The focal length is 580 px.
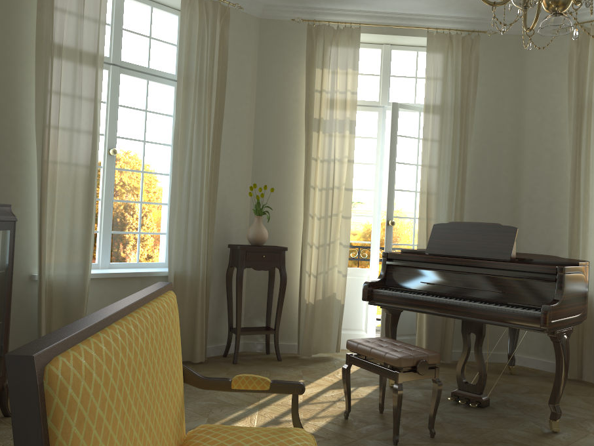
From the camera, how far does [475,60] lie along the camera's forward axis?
19.6 ft

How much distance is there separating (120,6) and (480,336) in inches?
166

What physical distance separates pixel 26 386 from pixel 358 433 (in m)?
3.09

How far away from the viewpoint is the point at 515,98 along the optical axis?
6138mm

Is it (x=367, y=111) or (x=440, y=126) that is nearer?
(x=440, y=126)

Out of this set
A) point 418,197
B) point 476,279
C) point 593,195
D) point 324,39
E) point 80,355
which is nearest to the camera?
point 80,355

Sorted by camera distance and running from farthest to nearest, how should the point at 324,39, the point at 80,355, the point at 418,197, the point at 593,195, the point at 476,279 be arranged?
the point at 418,197, the point at 324,39, the point at 593,195, the point at 476,279, the point at 80,355

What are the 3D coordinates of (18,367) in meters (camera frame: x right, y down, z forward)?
(-0.50, 0.26, 1.06)

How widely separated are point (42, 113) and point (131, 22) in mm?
1514

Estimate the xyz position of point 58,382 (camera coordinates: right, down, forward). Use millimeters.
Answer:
(-454, 302, 1117)

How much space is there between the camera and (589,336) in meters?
5.41

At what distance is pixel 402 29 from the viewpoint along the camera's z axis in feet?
20.1

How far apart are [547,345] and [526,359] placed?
27 centimetres

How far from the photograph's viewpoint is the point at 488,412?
440 cm

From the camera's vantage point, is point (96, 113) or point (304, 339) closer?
point (96, 113)

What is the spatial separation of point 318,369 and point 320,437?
68.5 inches

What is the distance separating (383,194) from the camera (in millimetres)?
13469

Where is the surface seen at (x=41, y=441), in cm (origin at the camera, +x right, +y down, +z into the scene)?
(-46, 39, 106)

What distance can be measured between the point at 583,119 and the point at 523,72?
0.90 m

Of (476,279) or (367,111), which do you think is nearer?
(476,279)

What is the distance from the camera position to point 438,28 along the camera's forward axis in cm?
594

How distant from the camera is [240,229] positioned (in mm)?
6014

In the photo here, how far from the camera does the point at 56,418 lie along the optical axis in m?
1.10
